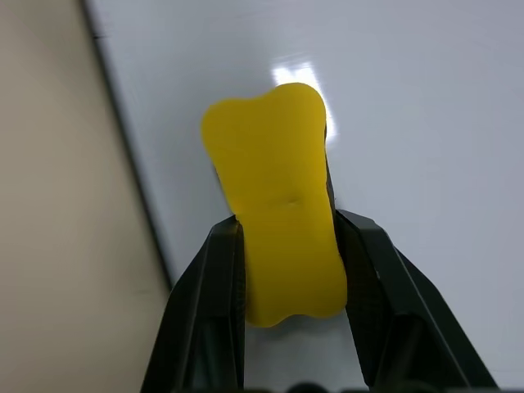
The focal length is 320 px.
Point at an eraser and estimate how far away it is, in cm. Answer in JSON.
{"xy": [278, 216], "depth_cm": 8.5}
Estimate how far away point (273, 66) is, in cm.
11.0
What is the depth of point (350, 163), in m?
0.106
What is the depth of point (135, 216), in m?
0.107
